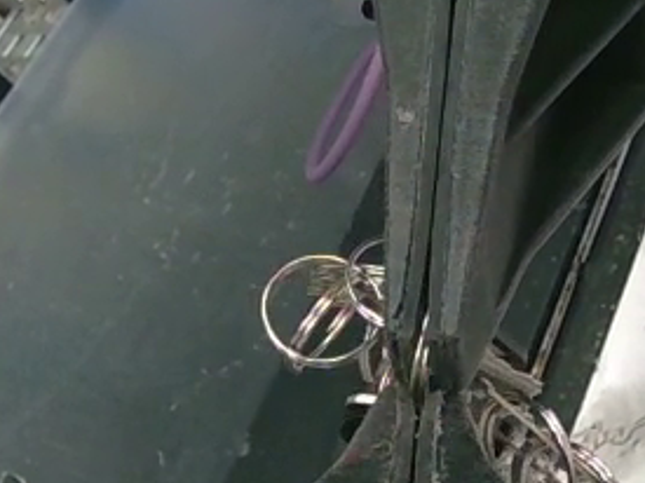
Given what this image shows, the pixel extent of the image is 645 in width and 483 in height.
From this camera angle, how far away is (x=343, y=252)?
1.547 ft

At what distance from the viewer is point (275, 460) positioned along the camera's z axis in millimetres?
423

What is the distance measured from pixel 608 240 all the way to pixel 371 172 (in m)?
0.144

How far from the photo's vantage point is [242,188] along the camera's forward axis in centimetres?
54.3

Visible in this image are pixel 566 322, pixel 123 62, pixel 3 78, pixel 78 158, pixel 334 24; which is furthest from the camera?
pixel 3 78

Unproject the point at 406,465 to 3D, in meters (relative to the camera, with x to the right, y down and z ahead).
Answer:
(0.010, 0.027, 0.110)

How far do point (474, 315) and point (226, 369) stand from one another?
0.345 meters

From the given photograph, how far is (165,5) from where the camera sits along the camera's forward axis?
70.7cm

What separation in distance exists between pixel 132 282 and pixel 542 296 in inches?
9.98

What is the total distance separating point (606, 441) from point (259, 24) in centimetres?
39.0

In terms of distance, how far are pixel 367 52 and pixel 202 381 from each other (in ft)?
0.708

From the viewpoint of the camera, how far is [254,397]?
45.1 centimetres

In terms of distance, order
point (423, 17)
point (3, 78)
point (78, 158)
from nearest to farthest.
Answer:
point (423, 17)
point (78, 158)
point (3, 78)

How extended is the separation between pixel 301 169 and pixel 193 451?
0.548 feet

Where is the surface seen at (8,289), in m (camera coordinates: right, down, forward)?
(-0.194, 0.031, 0.609)

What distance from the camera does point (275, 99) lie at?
1.885 feet

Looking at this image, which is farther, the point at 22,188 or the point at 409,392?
the point at 22,188

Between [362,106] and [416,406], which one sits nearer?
[416,406]

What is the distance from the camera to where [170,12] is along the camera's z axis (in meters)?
0.698

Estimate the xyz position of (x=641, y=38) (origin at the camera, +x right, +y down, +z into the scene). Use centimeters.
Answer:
(5.8, -3.7, 16.2)

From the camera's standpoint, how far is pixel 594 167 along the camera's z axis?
0.163m

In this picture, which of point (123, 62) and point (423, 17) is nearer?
point (423, 17)

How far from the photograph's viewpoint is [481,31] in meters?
0.129
